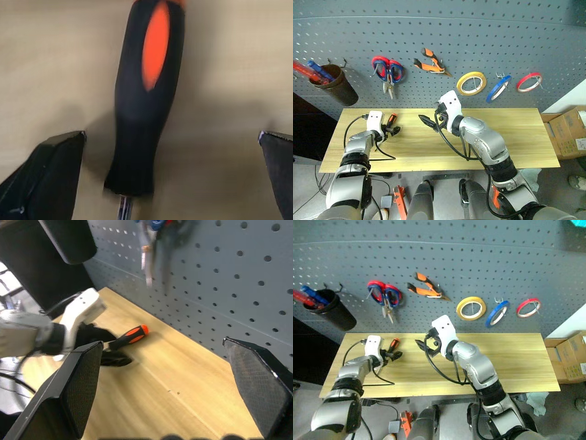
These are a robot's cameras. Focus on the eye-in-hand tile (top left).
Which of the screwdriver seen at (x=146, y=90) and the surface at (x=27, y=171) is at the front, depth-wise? The surface at (x=27, y=171)
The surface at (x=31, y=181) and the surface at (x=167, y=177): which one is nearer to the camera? The surface at (x=31, y=181)
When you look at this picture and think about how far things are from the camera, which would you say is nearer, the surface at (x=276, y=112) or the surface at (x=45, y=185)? The surface at (x=45, y=185)
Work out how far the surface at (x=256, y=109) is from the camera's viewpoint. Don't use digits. Eleven centimetres
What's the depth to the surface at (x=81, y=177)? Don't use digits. Eleven centimetres
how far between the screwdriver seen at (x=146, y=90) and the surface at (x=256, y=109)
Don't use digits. Five centimetres
